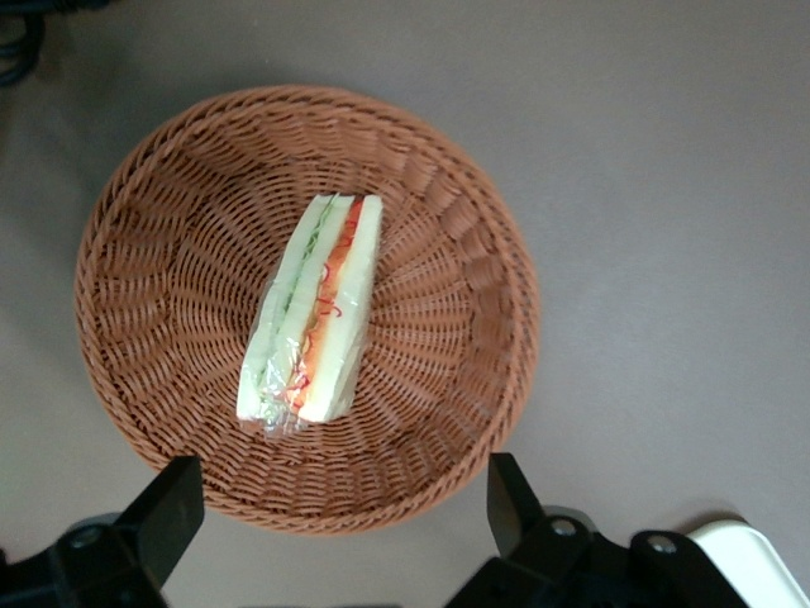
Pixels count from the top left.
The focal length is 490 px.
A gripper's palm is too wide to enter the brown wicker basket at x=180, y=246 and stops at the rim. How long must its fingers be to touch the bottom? 50 mm
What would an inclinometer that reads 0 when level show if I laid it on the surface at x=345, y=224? 48°
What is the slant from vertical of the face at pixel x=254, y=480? 33°
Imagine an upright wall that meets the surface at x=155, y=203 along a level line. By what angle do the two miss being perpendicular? 67°
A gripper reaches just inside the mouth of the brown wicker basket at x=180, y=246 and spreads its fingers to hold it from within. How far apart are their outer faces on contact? 270 mm
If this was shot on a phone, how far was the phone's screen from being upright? 77°
